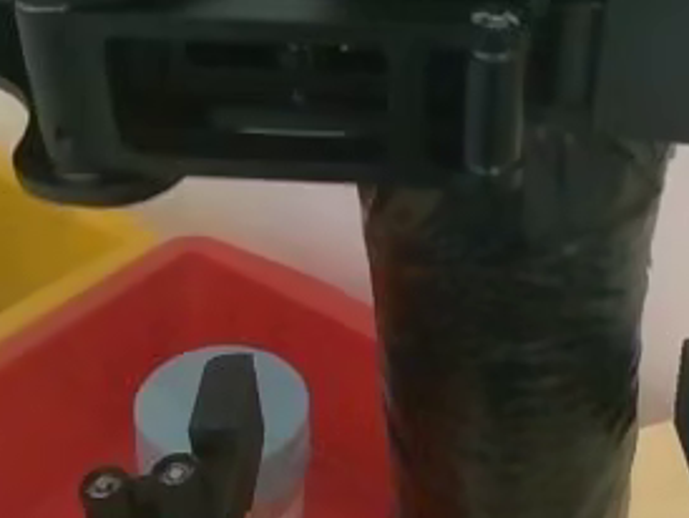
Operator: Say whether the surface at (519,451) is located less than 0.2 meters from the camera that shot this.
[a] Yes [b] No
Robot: [a] Yes
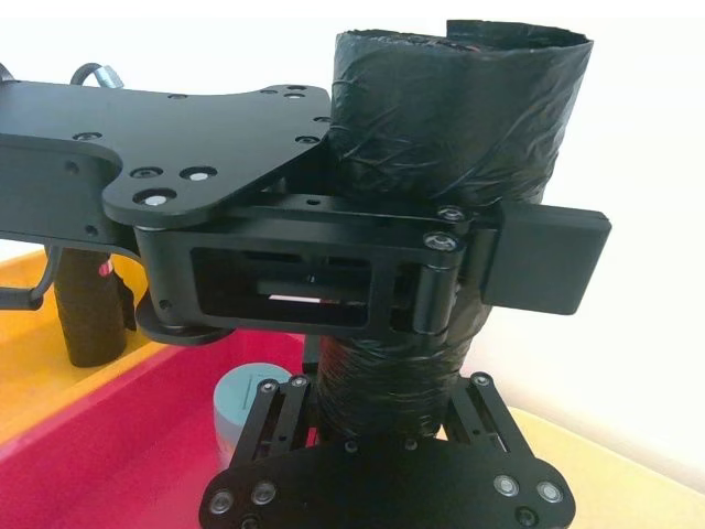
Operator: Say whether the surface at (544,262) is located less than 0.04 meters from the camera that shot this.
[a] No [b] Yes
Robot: [a] No
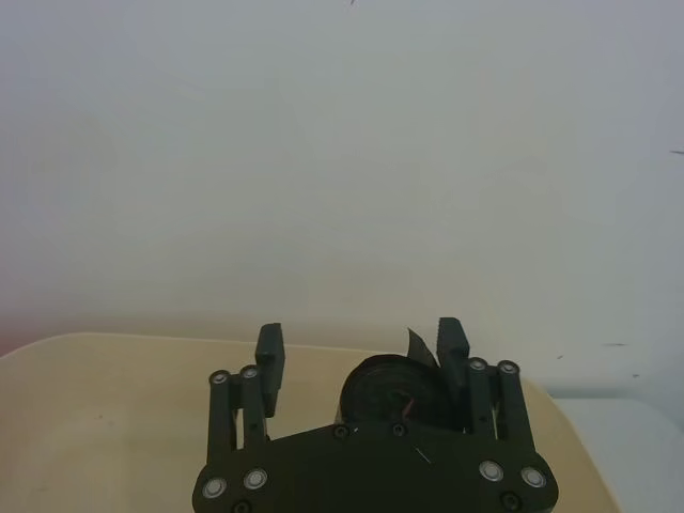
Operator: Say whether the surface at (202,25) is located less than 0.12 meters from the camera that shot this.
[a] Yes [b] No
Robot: [b] No
